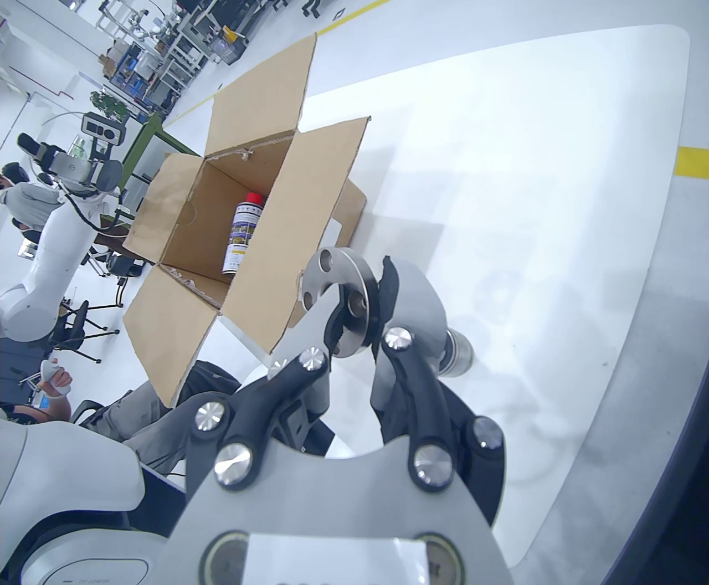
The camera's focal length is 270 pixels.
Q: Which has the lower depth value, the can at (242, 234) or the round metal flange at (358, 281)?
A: the round metal flange
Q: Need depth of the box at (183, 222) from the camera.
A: 51.7 centimeters
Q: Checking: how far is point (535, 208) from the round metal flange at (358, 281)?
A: 26.6 centimeters
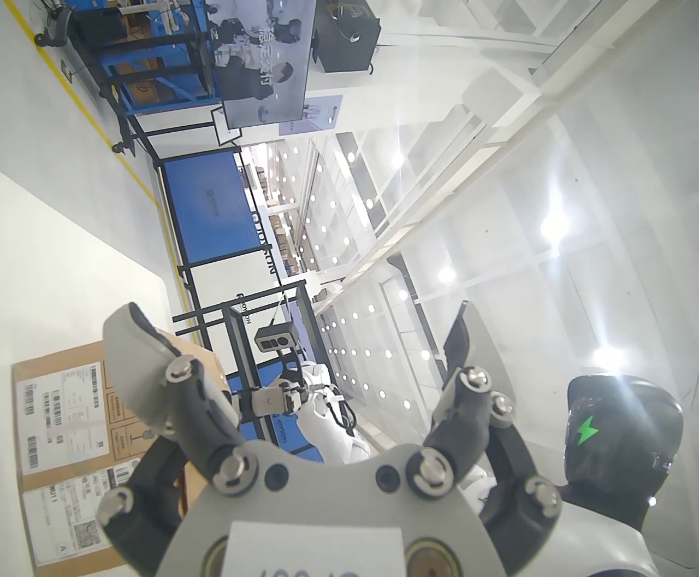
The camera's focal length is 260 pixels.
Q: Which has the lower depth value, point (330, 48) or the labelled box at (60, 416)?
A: the labelled box at (60, 416)
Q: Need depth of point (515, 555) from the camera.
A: 5.5 centimeters
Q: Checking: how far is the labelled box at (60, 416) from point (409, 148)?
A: 551.3 centimeters
